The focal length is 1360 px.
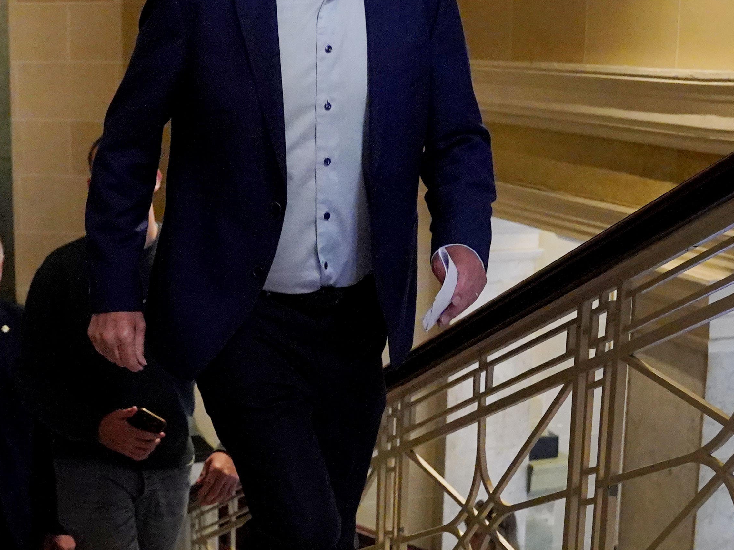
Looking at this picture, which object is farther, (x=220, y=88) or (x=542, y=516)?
(x=542, y=516)

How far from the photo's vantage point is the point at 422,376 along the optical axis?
2.95 meters

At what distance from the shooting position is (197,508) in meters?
3.52

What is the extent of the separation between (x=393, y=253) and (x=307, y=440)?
12.1 inches

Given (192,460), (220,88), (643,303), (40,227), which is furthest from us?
(40,227)

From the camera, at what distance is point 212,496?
3277mm

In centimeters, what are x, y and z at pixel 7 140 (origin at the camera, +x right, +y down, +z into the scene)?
(-229, -86, 848)

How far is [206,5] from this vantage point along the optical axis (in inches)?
74.6

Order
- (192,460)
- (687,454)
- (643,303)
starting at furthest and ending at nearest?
(643,303), (192,460), (687,454)

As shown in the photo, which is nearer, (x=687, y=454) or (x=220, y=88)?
(x=220, y=88)

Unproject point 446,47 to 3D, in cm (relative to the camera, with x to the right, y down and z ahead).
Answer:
(11, -33, 202)

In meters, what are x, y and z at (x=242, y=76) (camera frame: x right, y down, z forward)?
(-0.18, -0.28, 1.90)

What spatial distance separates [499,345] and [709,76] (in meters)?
3.59

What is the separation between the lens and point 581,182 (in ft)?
22.4

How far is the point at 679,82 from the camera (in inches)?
241

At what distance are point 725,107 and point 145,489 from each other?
362 centimetres

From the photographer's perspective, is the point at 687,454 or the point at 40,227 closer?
the point at 687,454

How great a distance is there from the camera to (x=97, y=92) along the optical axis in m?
8.59

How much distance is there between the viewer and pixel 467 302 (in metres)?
1.89

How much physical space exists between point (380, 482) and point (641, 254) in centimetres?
123

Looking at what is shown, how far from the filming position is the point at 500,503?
2.90m

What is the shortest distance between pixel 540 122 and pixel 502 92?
39cm

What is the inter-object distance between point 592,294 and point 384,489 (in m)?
1.10
